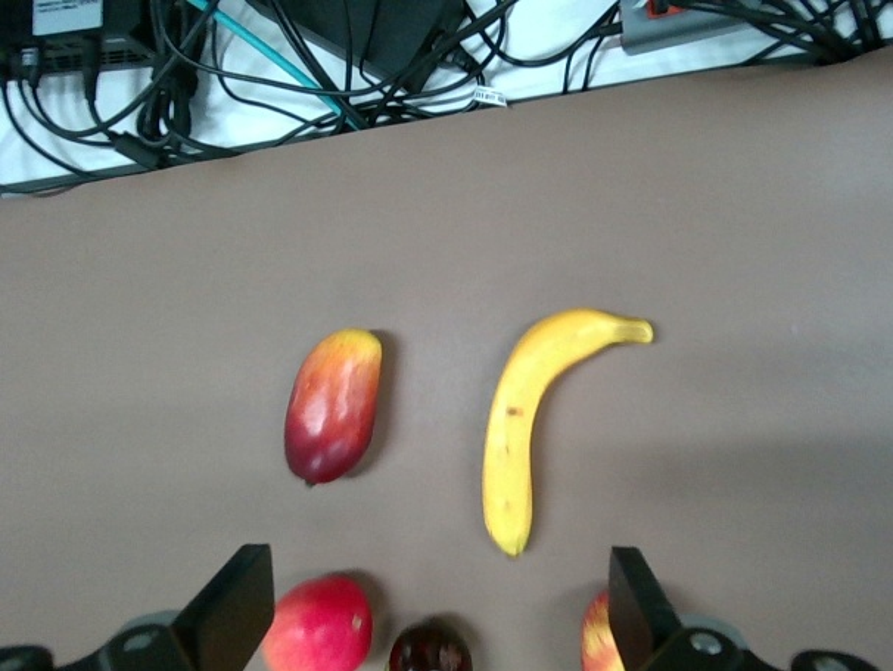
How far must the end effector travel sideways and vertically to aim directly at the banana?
71 millimeters right and 57 millimeters up
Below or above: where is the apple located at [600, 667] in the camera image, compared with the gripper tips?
Below
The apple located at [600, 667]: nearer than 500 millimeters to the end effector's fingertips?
Yes
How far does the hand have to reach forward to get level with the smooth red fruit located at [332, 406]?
About 246 millimeters
